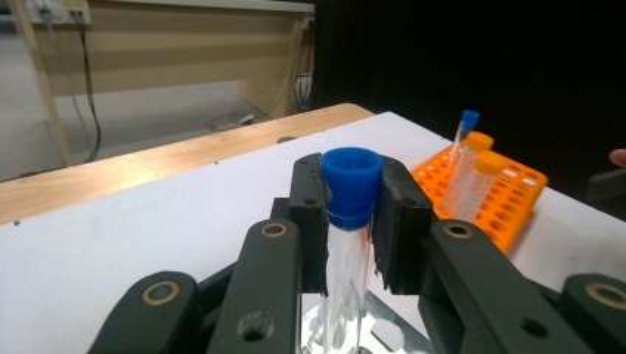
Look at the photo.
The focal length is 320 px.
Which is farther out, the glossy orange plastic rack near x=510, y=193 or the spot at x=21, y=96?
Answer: The spot at x=21, y=96 is deeper.
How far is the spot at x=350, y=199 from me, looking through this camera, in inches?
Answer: I'd estimate 3.7 inches.
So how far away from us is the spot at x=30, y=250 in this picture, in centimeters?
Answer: Approximately 26.6 centimeters.
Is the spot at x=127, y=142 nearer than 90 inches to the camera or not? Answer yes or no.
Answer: Yes.
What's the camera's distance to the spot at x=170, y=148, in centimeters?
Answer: Its depth is about 46.2 centimeters.
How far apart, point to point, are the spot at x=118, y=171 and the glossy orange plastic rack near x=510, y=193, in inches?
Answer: 18.7 inches
